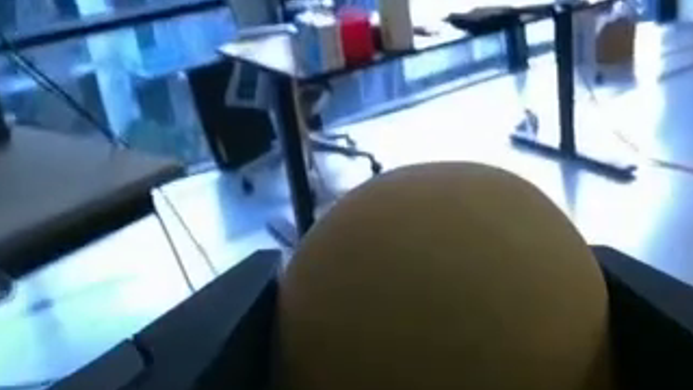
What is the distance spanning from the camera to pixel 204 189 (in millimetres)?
3472

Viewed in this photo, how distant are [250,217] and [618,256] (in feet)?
9.91

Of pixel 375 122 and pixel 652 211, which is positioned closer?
pixel 652 211

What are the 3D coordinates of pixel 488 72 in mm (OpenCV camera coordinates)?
(889, -765, 4318)

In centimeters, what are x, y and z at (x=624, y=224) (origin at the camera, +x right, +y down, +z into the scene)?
(103.2, 10.7, 256.9)

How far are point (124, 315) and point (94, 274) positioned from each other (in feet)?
1.36

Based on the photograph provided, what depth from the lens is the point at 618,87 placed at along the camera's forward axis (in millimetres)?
3964

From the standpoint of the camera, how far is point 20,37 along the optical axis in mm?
3226

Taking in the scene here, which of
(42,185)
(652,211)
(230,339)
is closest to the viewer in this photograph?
(230,339)

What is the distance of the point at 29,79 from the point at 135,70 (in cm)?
48.4

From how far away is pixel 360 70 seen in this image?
7.113 ft

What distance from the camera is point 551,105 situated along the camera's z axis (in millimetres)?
3758

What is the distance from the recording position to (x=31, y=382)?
7.462 ft

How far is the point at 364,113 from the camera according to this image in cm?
397.3

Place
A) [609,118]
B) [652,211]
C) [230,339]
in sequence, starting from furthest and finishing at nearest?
[609,118], [652,211], [230,339]

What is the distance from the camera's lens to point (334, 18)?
219.2 cm

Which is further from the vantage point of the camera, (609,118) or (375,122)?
(375,122)

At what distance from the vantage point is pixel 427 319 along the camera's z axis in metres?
0.08

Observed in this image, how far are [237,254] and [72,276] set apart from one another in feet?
2.27

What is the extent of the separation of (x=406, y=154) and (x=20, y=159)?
2585 mm

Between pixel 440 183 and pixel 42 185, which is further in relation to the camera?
pixel 42 185

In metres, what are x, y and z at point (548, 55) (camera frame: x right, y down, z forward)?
(1.311, -0.903, 4.442)

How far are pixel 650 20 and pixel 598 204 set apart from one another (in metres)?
2.97
